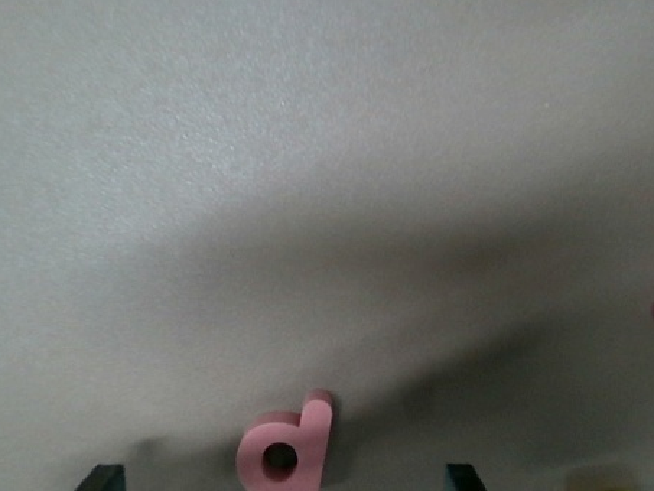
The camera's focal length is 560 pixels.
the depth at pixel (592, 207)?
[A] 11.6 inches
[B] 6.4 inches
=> [B]
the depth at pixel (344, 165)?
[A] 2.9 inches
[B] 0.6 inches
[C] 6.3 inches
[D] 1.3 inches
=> [C]
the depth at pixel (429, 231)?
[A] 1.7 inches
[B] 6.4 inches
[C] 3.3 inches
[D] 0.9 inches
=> [B]
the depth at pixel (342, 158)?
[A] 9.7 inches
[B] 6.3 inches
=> [B]
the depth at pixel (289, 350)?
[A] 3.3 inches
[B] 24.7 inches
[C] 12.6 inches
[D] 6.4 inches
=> [D]
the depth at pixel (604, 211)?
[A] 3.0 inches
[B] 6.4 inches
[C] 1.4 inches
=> [B]
